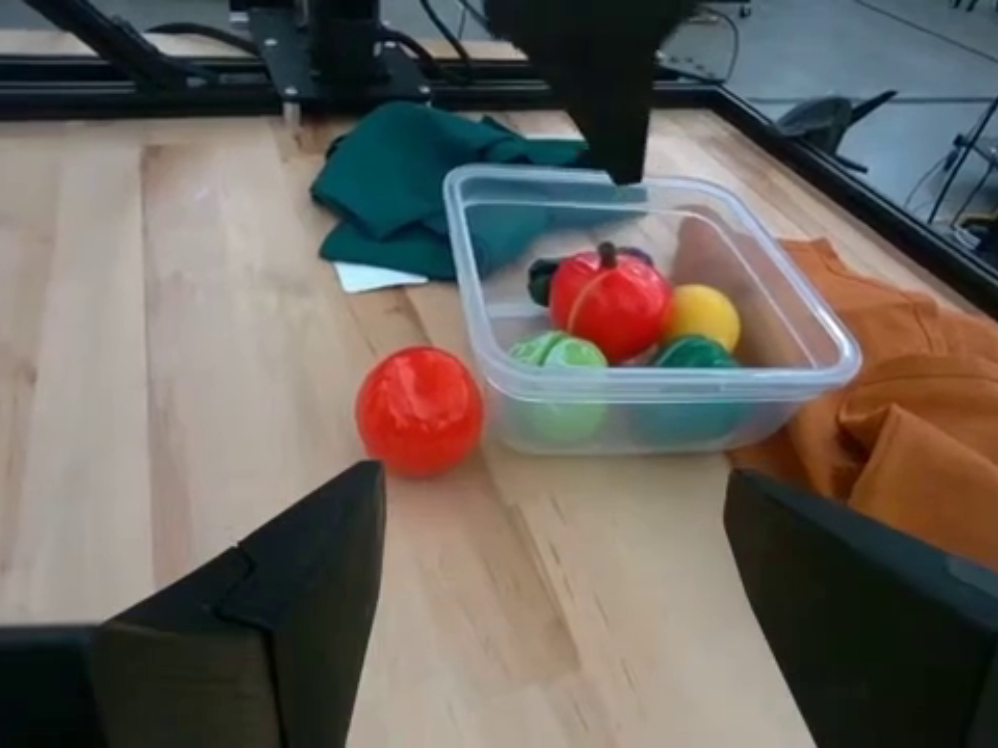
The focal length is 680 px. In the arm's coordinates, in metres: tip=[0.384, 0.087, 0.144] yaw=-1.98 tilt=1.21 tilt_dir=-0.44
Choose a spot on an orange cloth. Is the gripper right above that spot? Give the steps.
Orange cloth: pixel (930, 445)
Spot straight below the gripper: below the image
Gap right in the image ≈ 0.168 m
Gap up in the image ≈ 0.110 m
Image right, in the arm's axes = (cos(yaw), sin(yaw)) = (cos(-1.98), sin(-1.98)) = (-0.398, -0.917)
Image up, in the arm's axes = (-sin(yaw), cos(yaw)) = (0.917, -0.398)
Move = gap right × image right + gap up × image up = 0.168 × (-0.398, -0.917) + 0.110 × (0.917, -0.398) = (0.034, -0.198) m
Goal = tip + move = (0.384, 0.087) + (0.034, -0.198) = (0.418, -0.111) m
Distance to move = √(0.034² + (-0.198)²) = 0.201 m
Lined up (within 0.02 m)? 0.201 ≥ 0.02, so no
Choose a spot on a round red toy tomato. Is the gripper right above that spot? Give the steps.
Round red toy tomato: pixel (421, 404)
Spot straight below the gripper: below the image
Gap right in the image ≈ -0.029 m
Gap up in the image ≈ 0.130 m
Image right, in the arm's axes = (cos(yaw), sin(yaw)) = (cos(-1.98), sin(-1.98)) = (-0.398, -0.917)
Image up, in the arm's axes = (-sin(yaw), cos(yaw)) = (0.917, -0.398)
Move = gap right × image right + gap up × image up = -0.029 × (-0.398, -0.917) + 0.130 × (0.917, -0.398) = (0.131, -0.025) m
Goal = tip + move = (0.384, 0.087) + (0.131, -0.025) = (0.515, 0.062) m
Distance to move = √(0.131² + (-0.025)²) = 0.133 m
Lined up (within 0.02 m)? 0.133 ≥ 0.02, so no
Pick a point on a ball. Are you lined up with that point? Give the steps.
Ball: pixel (703, 314)
Spot straight below the gripper: below the image
Gap right in the image ≈ 0.107 m
Gap up in the image ≈ 0.211 m
Image right, in the arm's axes = (cos(yaw), sin(yaw)) = (cos(-1.98), sin(-1.98)) = (-0.398, -0.917)
Image up, in the arm's axes = (-sin(yaw), cos(yaw)) = (0.917, -0.398)
Move = gap right × image right + gap up × image up = 0.107 × (-0.398, -0.917) + 0.211 × (0.917, -0.398) = (0.151, -0.182) m
Goal = tip + move = (0.384, 0.087) + (0.151, -0.182) = (0.535, -0.095) m
Distance to move = √(0.151² + (-0.182)²) = 0.236 m
Lined up (within 0.02 m)? 0.236 ≥ 0.02, so no
